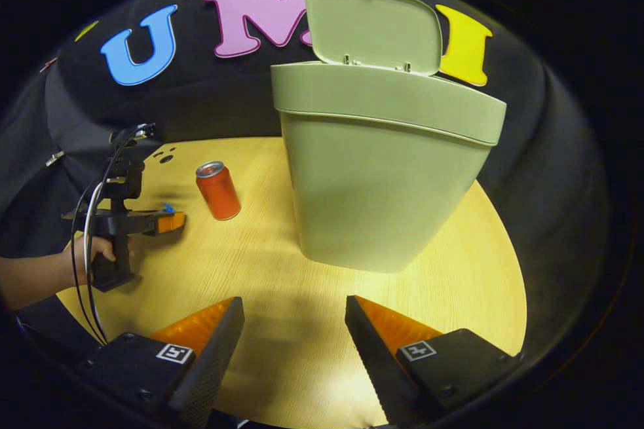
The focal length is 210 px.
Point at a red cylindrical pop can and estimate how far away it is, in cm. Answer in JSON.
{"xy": [214, 181], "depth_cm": 33.3}
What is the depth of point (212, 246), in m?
0.35
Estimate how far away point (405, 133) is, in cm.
11.8
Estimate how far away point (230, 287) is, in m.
0.29
